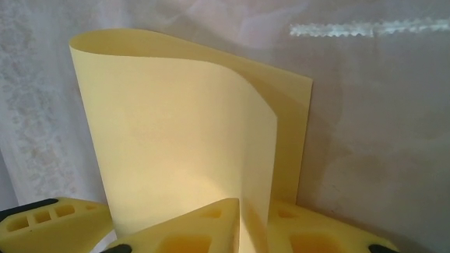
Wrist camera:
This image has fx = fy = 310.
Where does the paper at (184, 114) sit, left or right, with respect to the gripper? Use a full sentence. Measured against the claw, the paper at (184, 114) lies left.
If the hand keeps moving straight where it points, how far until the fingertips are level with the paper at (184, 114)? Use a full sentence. Along the gripper's pointing direction, the paper at (184, 114) lies ahead of the fingertips by 1.8 cm.
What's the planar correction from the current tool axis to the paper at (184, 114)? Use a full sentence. In the end effector's frame, pointing the fingers straight at the paper at (184, 114) calls for a shift of 2.2 cm to the left and 2.4 cm up.
